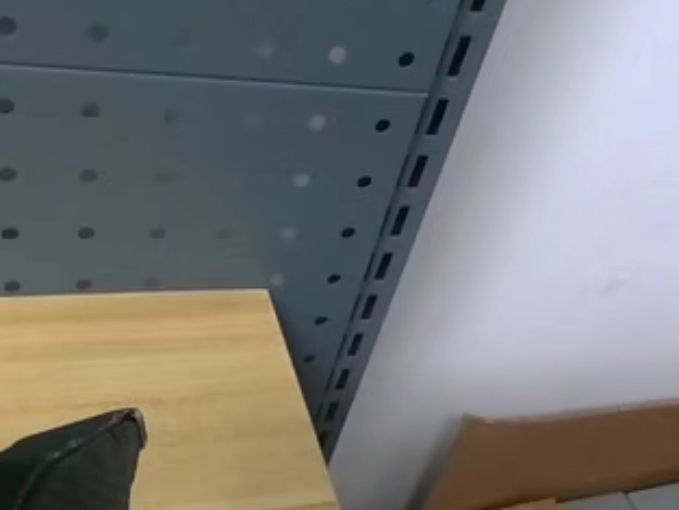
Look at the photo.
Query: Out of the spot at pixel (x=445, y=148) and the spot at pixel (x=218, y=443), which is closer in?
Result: The spot at pixel (x=218, y=443)
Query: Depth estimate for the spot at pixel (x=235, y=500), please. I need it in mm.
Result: About 275 mm
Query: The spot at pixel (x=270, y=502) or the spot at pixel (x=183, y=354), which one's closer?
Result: The spot at pixel (x=270, y=502)
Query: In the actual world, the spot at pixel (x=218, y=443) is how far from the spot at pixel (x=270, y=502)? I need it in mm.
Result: About 30 mm
